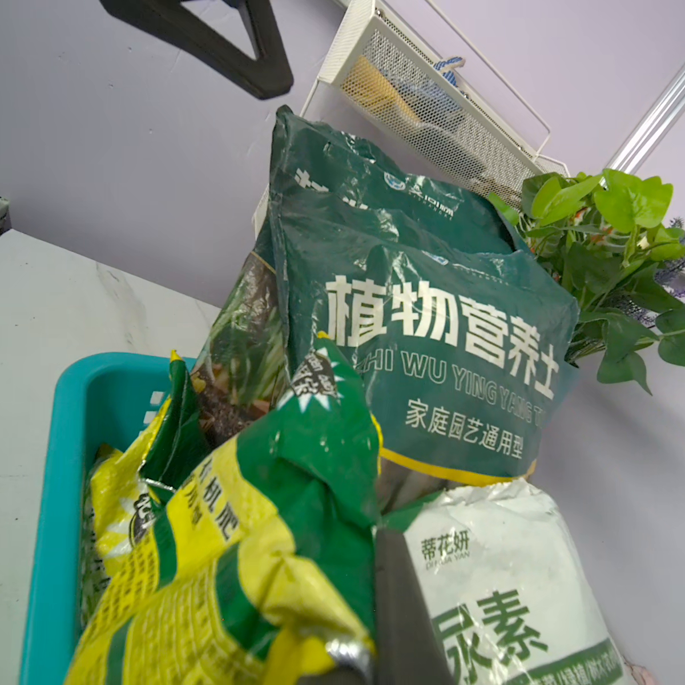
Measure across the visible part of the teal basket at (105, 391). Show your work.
Physical span ≈ 13.2 cm
Edge pixels: (25, 626), (125, 352)
Span in pixels = √((125 - 25)² + (626 - 352)²) = 292 px
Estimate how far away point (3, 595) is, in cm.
20.1
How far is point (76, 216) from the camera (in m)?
0.471
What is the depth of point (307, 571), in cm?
6.4
